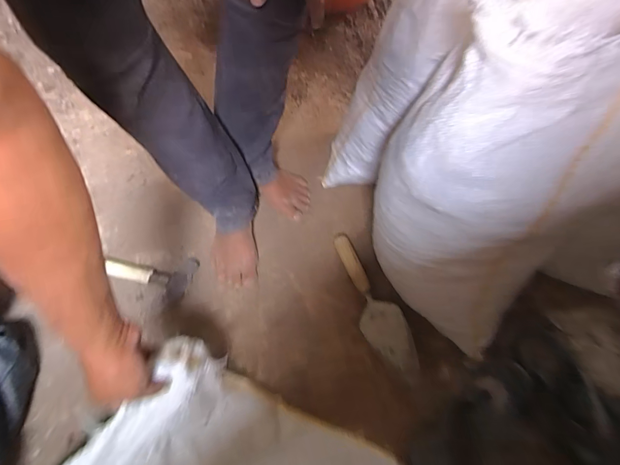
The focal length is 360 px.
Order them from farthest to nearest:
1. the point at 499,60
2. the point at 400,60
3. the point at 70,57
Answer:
the point at 400,60, the point at 70,57, the point at 499,60

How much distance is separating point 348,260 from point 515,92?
44.9cm

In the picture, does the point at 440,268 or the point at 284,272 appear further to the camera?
the point at 284,272

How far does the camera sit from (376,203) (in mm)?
560

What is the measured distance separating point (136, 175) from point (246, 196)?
329 millimetres

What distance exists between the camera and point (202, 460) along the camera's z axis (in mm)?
544

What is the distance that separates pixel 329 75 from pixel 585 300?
0.835 meters

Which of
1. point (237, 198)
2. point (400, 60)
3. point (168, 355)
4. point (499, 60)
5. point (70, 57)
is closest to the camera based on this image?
point (499, 60)

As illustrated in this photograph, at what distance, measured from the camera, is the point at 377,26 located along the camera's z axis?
1.165m

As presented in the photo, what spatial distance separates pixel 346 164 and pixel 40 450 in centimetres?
73.5

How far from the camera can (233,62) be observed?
56.0 cm

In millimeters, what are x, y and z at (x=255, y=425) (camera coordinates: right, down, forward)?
(-87, 311, 593)

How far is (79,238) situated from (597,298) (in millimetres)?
820

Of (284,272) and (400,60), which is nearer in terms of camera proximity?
(400,60)

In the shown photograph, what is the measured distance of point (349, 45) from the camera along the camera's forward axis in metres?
1.074

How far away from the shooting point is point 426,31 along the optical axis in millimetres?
486

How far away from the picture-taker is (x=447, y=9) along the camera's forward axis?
44.2 cm

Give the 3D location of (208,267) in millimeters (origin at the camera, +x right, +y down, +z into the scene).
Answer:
(-204, 71, 754)

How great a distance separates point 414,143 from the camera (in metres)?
0.433

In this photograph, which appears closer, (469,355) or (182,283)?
(469,355)

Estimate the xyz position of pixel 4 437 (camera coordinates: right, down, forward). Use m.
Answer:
(-0.452, 0.306, 0.567)

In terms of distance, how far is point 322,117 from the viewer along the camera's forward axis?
37.49 inches

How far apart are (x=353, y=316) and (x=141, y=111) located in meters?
0.483
